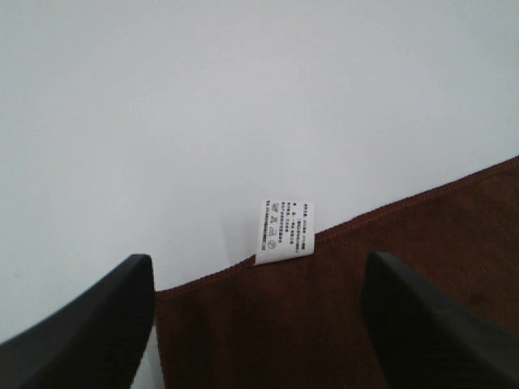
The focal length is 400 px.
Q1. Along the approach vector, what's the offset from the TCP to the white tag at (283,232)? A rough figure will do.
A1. 8 centimeters ahead.

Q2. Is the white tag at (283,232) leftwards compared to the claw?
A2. No.

